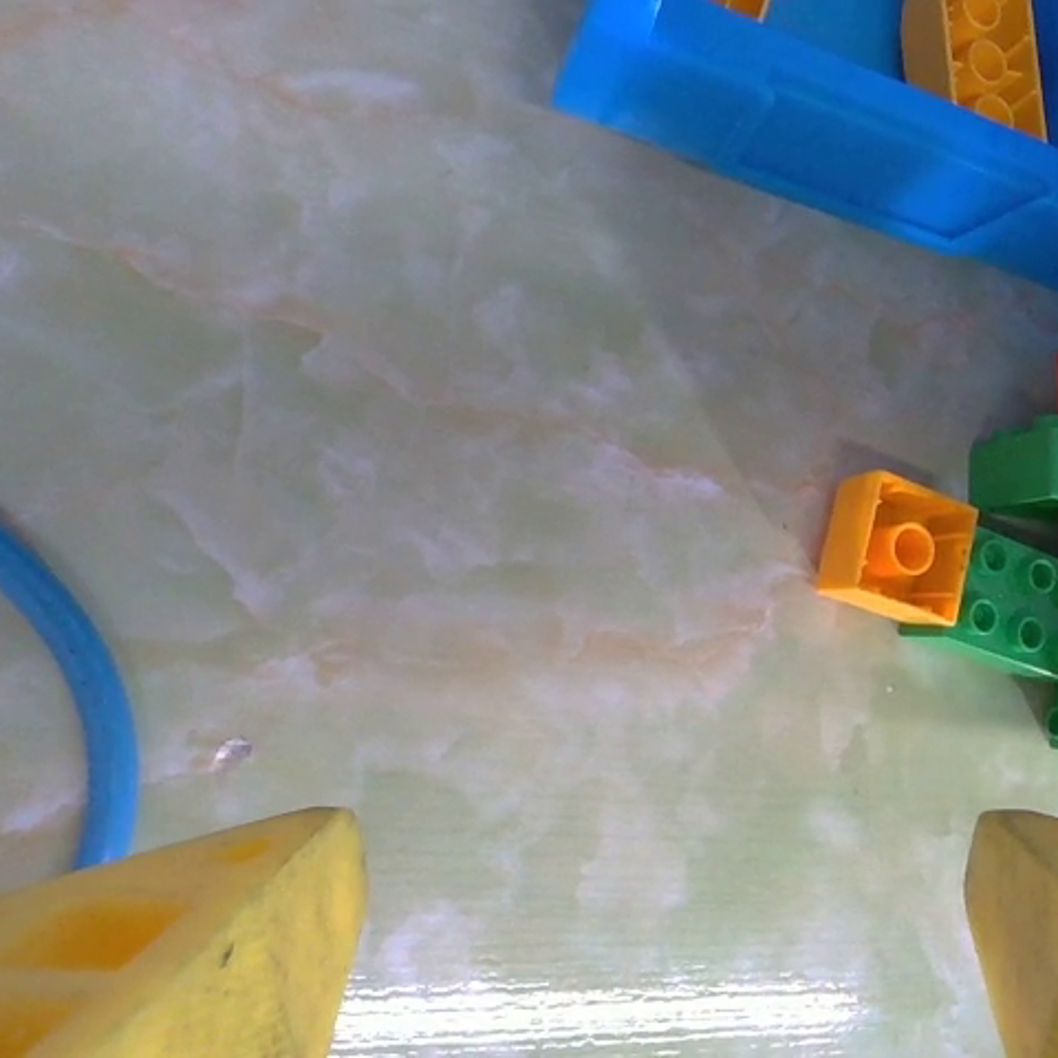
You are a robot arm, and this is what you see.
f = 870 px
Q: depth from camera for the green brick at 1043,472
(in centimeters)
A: 22.7cm.
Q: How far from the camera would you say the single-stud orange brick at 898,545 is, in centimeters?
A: 22.2cm.
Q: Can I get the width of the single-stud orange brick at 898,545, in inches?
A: 1.4in.
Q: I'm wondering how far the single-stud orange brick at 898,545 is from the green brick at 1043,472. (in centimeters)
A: 4.5cm.
